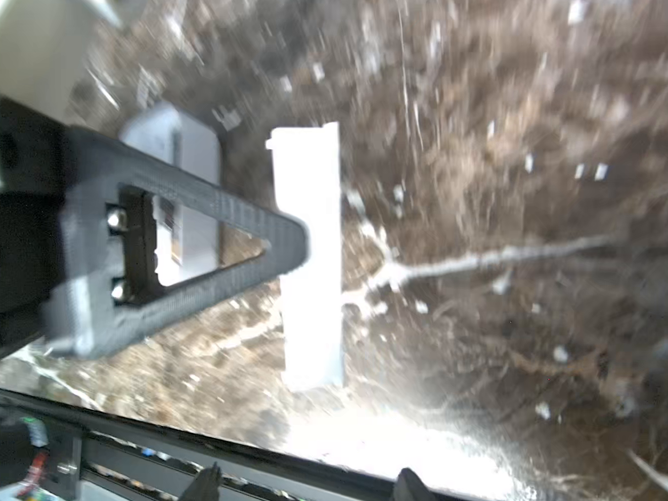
Q1. how much do i slide the jaws over and up or down so they're lined up on the alarm near (x=190, y=145)
Measure in cm.
A1. Adjust 9.1 cm to the left and 5.9 cm up.

Q2. In the approach direction, what's the distance between the fingertips and the alarm near (x=190, y=145)? Measure in cm.
A2. The alarm near (x=190, y=145) is 21.9 cm ahead.

Q3. Which way is the thin white plate near (x=316, y=255) from the fingertips, left or right, and how far? Measure in cm.
A3. Roughly 0.4 cm to the right for the thin white plate near (x=316, y=255).

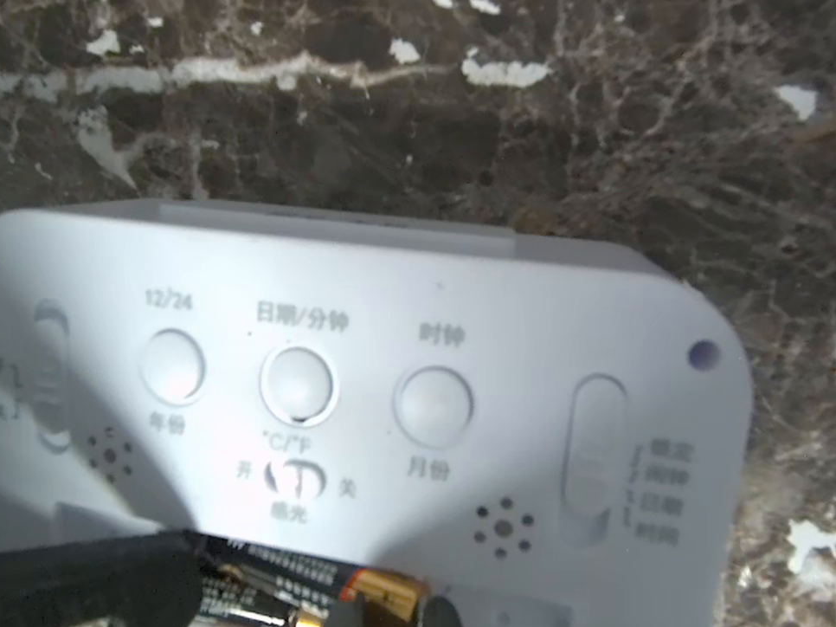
Q4. how much do i slide the jaws over and up or down so they're lined up on the battery near (x=378, y=589)
Measure in cm.
A4. Adjust 0.2 cm to the left and 0.5 cm up.

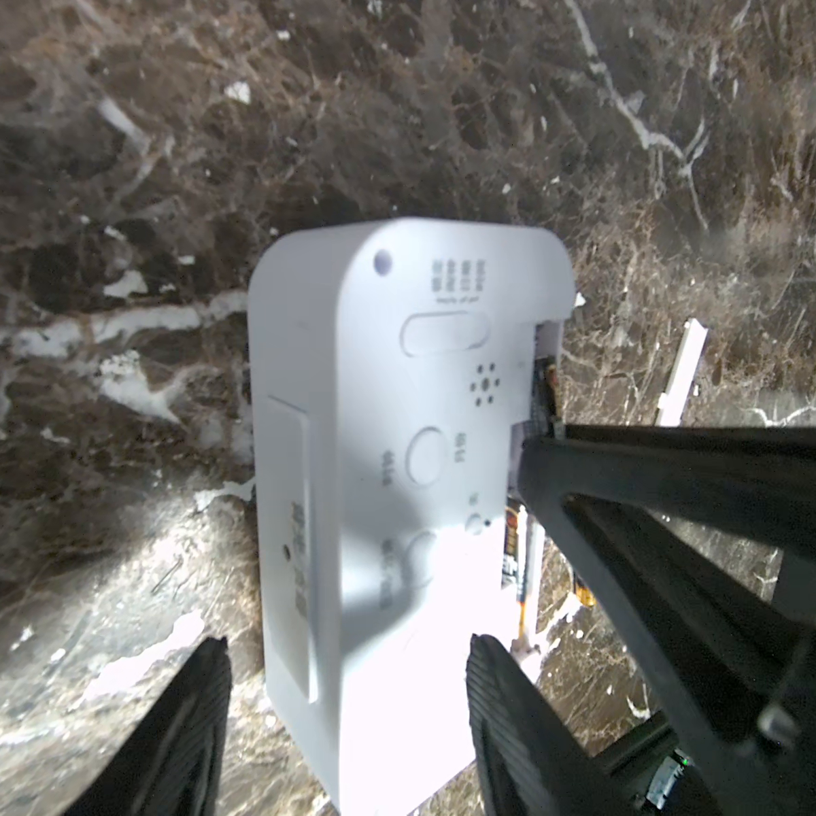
Q5. how much do i slide the jaws over and up or down so they're lined up on the alarm near (x=393, y=437)
Measure in cm.
A5. Adjust 1.0 cm to the right and 3.9 cm up.

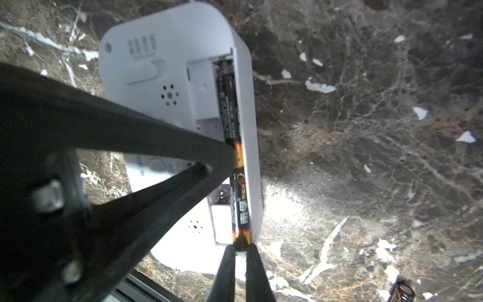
Q6. how much do i slide the jaws over and up or down so they're lined up on the white alarm near (x=170, y=39)
Measure in cm.
A6. Adjust 3.2 cm to the left and 9.7 cm up.

